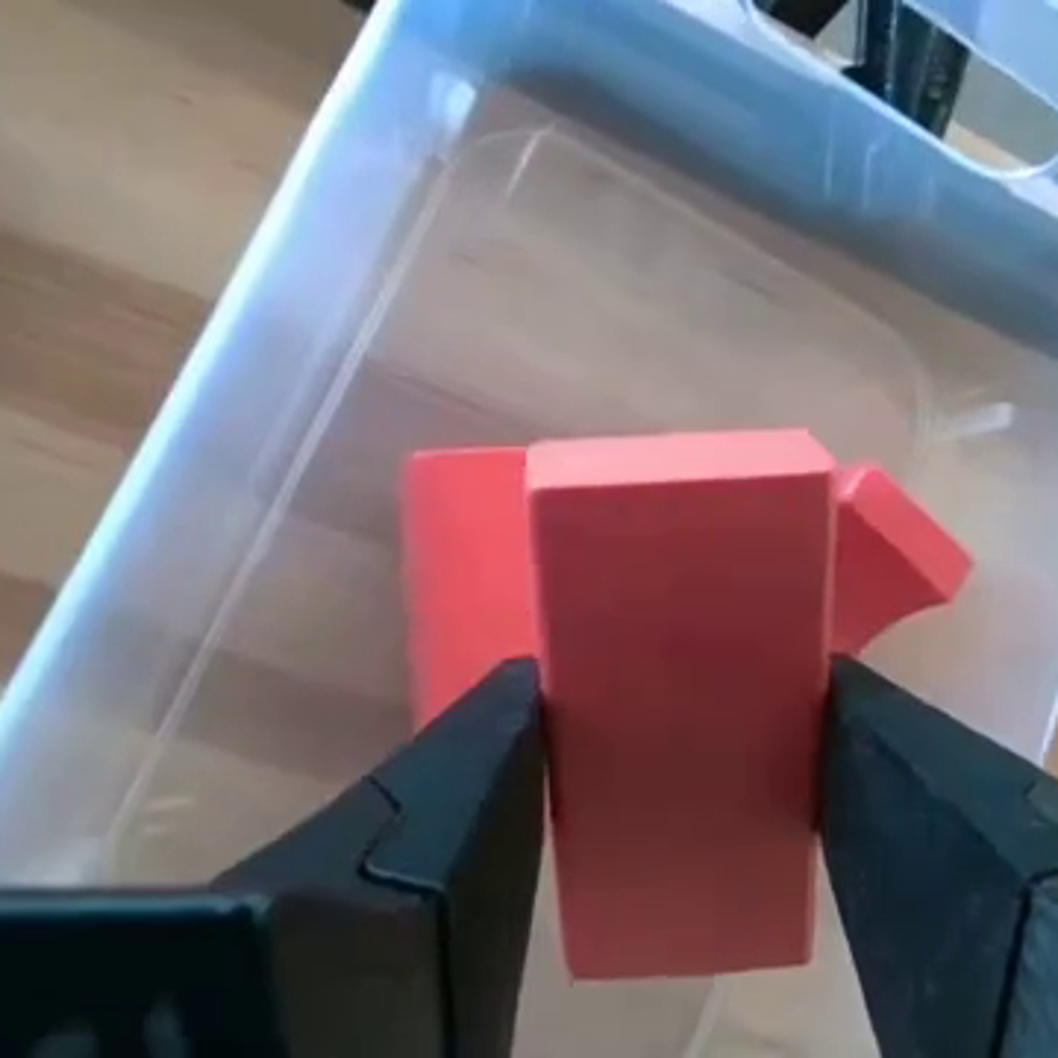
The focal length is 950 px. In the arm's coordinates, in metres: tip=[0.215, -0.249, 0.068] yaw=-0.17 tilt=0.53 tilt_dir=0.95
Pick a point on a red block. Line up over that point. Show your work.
Red block: at (680, 574)
Going straight down, the gripper lands at: (682, 693)
Error right in the image ~ -0.007 m
Error up in the image ~ 0.012 m
Image right, in the arm's axes = (cos(yaw), sin(yaw)) = (cos(-0.17), sin(-0.17)) = (0.986, -0.169)
Image up, in the arm's axes = (-sin(yaw), cos(yaw)) = (0.169, 0.986)
Move = error right * image right + error up * image up = -0.007 * (0.986, -0.169) + 0.012 * (0.169, 0.986) = (-0.005, 0.013) m
Target = tip + move = (0.215, -0.249) + (-0.005, 0.013) = (0.210, -0.236) m
Length of the move = sqrt((-0.005)**2 + 0.013**2) = 0.014 m
Lined up before moving (within 0.02 m)? 0.014 < 0.02, so yes
